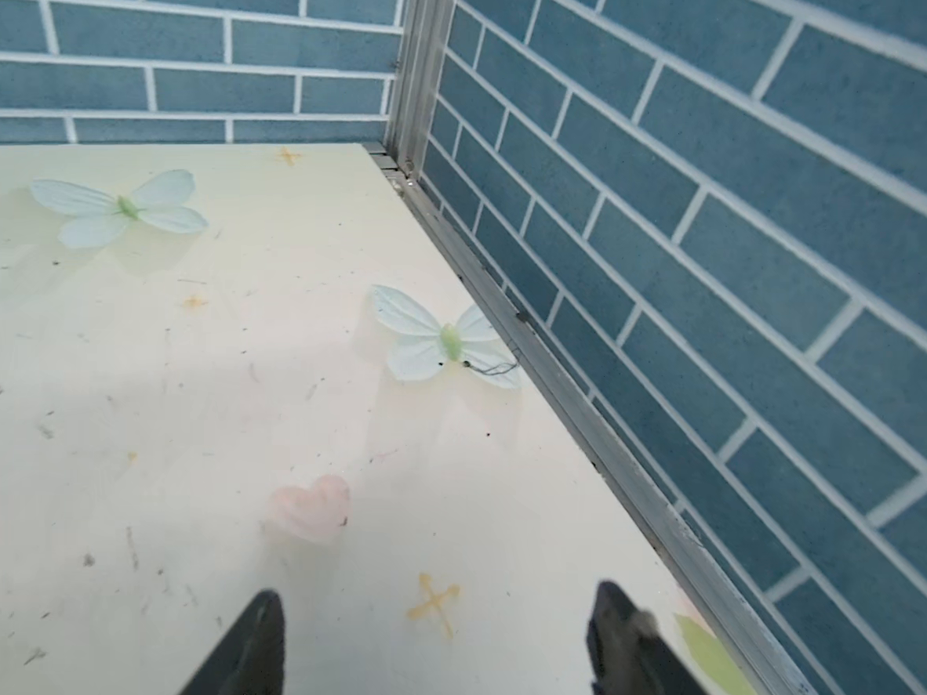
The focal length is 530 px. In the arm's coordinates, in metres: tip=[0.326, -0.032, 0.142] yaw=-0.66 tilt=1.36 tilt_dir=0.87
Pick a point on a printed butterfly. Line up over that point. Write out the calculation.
Printed butterfly: at (441, 340)
Spot straight below the gripper: below the image
Error right in the image ≈ 0.040 m
Error up in the image ≈ 0.219 m
Image right, in the arm's axes = (cos(yaw), sin(yaw)) = (cos(-0.66), sin(-0.66)) = (0.790, -0.613)
Image up, in the arm's axes = (-sin(yaw), cos(yaw)) = (0.613, 0.790)
Move = error right × image right + error up × image up = 0.040 × (0.790, -0.613) + 0.219 × (0.613, 0.790) = (0.166, 0.148) m
Goal = tip + move = (0.326, -0.032) + (0.166, 0.148) = (0.492, 0.116) m
Distance to move = √(0.166² + 0.148²) = 0.222 m
Already lined up (within 0.02 m)? 0.222 ≥ 0.02, so no
